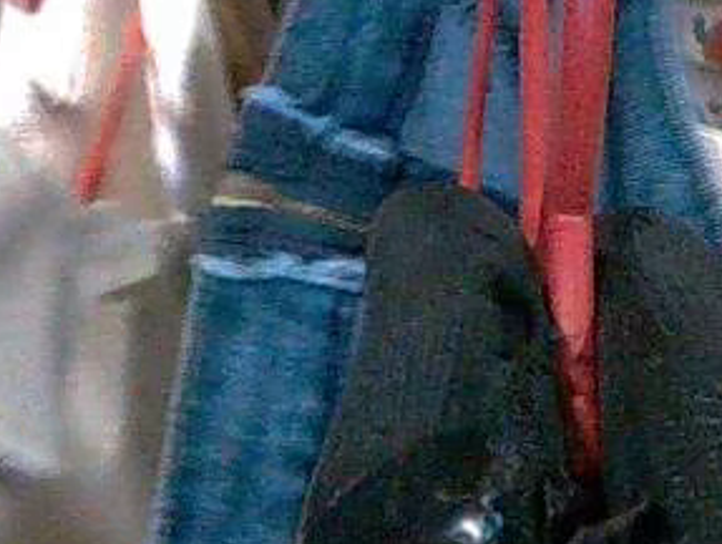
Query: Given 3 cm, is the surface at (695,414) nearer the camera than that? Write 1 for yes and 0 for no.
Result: 0
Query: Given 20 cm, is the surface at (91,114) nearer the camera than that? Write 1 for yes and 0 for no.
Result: 0
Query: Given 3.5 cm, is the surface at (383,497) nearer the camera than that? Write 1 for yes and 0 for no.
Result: 0
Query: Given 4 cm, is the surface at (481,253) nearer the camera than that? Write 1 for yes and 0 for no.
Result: 0
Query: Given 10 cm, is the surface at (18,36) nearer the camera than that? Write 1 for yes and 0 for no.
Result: 0
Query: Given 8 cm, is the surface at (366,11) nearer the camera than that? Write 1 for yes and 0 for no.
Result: 0
